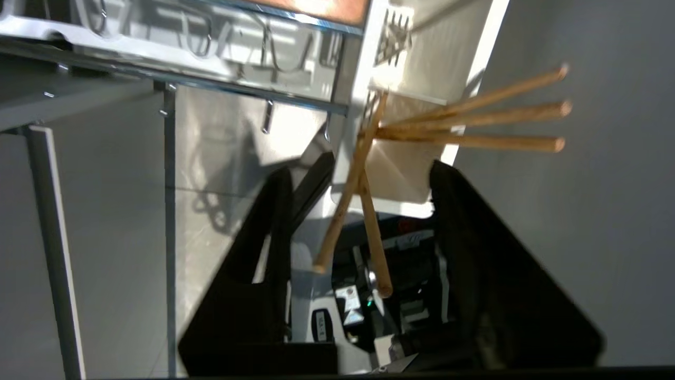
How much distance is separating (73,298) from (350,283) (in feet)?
1.50

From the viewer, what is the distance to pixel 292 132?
805 millimetres

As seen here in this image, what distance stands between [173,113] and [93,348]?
0.49m

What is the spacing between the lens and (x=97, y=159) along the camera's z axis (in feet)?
1.47

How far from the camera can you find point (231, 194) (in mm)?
842

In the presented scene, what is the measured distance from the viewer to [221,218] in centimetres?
86.1

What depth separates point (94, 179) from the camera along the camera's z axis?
1.462 feet

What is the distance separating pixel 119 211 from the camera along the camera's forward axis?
53.4cm

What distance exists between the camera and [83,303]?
45.1cm

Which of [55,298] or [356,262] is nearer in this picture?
[55,298]

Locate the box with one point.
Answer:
(406, 169)

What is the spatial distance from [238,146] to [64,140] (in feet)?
1.45

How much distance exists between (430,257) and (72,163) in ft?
2.00

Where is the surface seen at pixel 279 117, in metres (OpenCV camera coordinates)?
(-0.130, -0.178, 0.794)

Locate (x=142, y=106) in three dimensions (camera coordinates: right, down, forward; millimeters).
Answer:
(-330, -151, 585)

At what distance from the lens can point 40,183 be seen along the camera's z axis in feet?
1.13

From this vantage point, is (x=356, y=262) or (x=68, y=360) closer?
(x=68, y=360)
